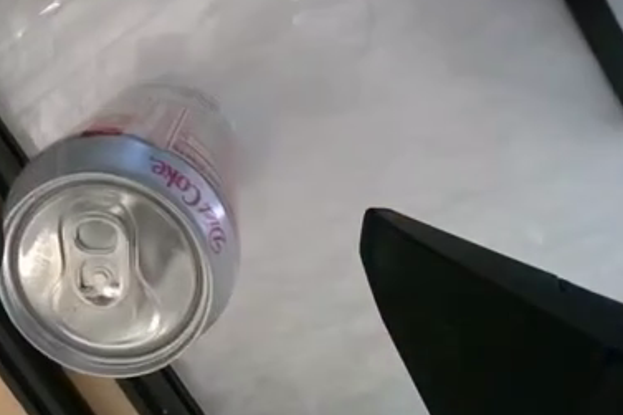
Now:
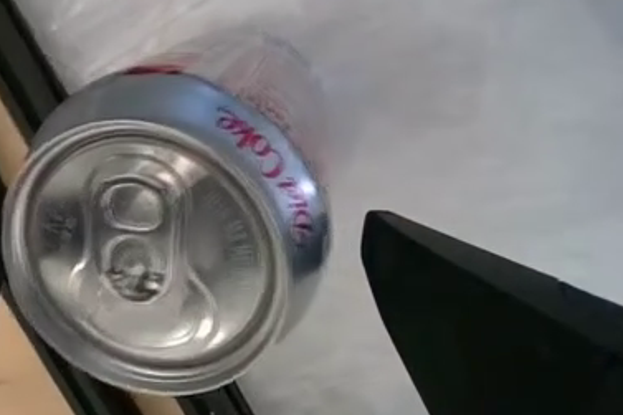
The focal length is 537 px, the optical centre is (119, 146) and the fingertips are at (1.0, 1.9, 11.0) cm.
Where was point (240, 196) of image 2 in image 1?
[173, 220]
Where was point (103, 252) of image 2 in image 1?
[74, 272]
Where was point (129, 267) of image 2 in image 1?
[95, 281]
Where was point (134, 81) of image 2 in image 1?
[88, 142]
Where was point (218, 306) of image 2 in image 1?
[163, 303]
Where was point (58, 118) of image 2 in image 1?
[29, 174]
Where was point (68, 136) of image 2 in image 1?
[41, 189]
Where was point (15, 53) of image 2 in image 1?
out of view
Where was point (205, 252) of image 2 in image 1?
[150, 264]
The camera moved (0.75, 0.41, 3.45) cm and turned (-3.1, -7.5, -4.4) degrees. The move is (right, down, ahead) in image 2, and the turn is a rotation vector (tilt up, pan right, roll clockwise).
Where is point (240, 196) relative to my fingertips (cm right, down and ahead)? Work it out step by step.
Match in image 1: (173, 220)
Lens distortion: small
Without the rotation = (173, 220) rotated by (3.1, 7.5, 4.4) degrees = (240, 199)
Parallax in y = 199 - 196 = 3 px, too small to triangulate
Depth by eye ≈ 8.8 cm
Right of the camera = (x - centre x) * depth / focal length = (240 - 119) * 8.8 / 537 = 2.0 cm
Down from the camera = (y - centre y) * depth / focal length = (196 - 146) * 8.8 / 537 = 0.8 cm
From the fingertips = (right, down, depth) - fingertips = (2.0, 0.8, 8.8) - (1.0, 1.9, 11.0) = (1.0, -1.1, -2.2) cm
If I closed now, would that point be between the fingertips? maybe
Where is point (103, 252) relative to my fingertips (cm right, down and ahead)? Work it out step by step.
Match in image 1: (74, 272)
Lens distortion: small
Without the rotation = (74, 272) rotated by (3.1, 7.5, 4.4) degrees = (136, 240)
Parallax in x = 136 - 103 = 33 px
Pixels from centre = 136 - 119 = 17 px
Depth = (focal length * move right - pixels from centre * move ahead) / parallax = (537 * 0.75 - 17 * 3.45) / 33 = (402.75 - 58.65) / 33 = 344.1 / 33 = 10.4 cm
Right of the camera = (x - centre x) * depth / focal length = (103 - 119) * 10.4 / 537 = -0.3 cm
Down from the camera = (y - centre y) * depth / focal length = (252 - 146) * 10.4 / 537 = 2.1 cm
From the fingertips = (right, down, depth) - fingertips = (-0.3, 2.1, 10.4) - (1.0, 1.9, 11.0) = (-1.3, 0.2, -0.6) cm
If I closed now, would that point be between the fingertips? yes
